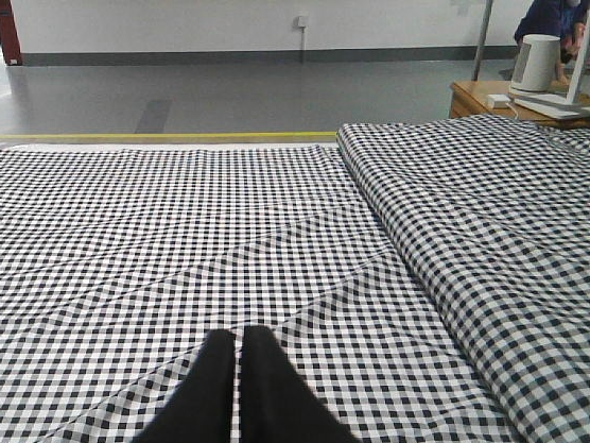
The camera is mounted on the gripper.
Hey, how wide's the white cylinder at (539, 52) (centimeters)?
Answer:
That'd be about 12.4 centimeters.
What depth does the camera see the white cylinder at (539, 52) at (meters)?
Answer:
About 1.790 meters from the camera.
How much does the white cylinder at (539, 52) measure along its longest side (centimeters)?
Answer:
I make the white cylinder at (539, 52) about 18.8 centimeters.
